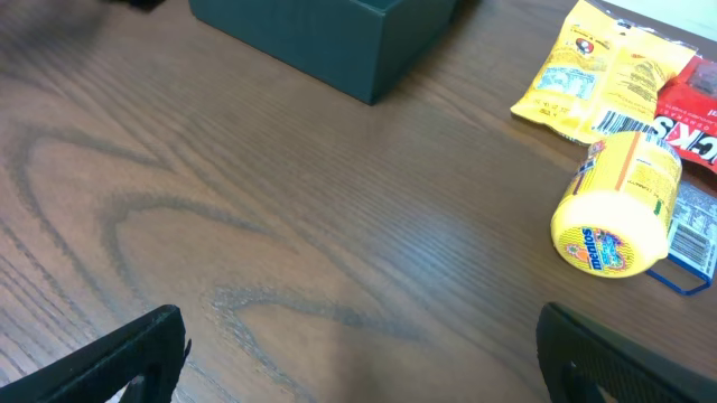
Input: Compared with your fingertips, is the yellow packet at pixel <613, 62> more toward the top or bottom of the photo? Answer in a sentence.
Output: The yellow packet at pixel <613, 62> is nearer the top of the photo than the fingertips.
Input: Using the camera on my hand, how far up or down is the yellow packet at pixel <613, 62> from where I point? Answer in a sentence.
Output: According to the wrist camera, the yellow packet at pixel <613, 62> sits relative to the claw's center line at 0.050 m up.
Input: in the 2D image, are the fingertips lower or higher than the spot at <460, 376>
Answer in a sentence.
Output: The fingertips are higher in the 2D image.
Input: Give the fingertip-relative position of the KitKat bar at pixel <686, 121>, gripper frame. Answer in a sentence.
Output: From the current fingertip position, the KitKat bar at pixel <686, 121> is reached by moving 0.275 m to the right, 0.006 m up and 0.231 m forward.
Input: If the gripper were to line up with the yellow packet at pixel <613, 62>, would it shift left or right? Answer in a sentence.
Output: Relative to my fingers, the yellow packet at pixel <613, 62> is on my right.
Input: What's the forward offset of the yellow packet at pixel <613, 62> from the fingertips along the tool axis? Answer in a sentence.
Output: The forward offset of the yellow packet at pixel <613, 62> from the gripper's fingertips along the tool axis is 0.270 m.
